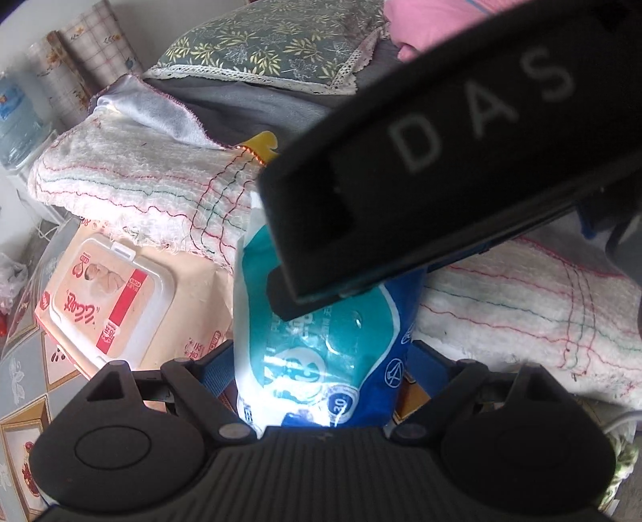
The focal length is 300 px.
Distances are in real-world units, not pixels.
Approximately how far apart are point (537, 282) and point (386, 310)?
97 millimetres

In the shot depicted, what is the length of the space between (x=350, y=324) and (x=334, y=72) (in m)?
0.277

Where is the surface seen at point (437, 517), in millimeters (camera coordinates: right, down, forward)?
(19, 40, 34)

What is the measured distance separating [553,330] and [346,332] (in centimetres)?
12.4

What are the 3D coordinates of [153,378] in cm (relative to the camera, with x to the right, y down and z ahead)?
(-5.5, 3.4, 8.0)

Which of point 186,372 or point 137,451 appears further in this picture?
point 186,372

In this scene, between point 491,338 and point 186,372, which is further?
point 491,338

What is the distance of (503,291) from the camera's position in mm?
131

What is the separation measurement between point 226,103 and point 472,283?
229 mm

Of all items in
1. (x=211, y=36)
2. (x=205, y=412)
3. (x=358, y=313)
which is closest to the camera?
(x=205, y=412)

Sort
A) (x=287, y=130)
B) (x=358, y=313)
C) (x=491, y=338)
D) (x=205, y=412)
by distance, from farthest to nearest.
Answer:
1. (x=287, y=130)
2. (x=491, y=338)
3. (x=358, y=313)
4. (x=205, y=412)

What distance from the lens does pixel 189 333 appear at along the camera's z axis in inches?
5.62

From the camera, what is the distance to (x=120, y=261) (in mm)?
154

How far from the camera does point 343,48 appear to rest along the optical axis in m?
0.276

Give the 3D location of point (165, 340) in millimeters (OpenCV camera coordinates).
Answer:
(-82, 34, 136)

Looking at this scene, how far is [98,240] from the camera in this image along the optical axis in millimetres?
163

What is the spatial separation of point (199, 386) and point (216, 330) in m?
0.078

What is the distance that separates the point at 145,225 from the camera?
158 mm

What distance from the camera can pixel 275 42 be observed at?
0.261 meters

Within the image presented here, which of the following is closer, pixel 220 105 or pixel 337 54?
pixel 220 105

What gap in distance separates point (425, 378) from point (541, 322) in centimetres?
8.4

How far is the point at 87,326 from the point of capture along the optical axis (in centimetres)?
13.6

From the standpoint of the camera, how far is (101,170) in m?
0.166
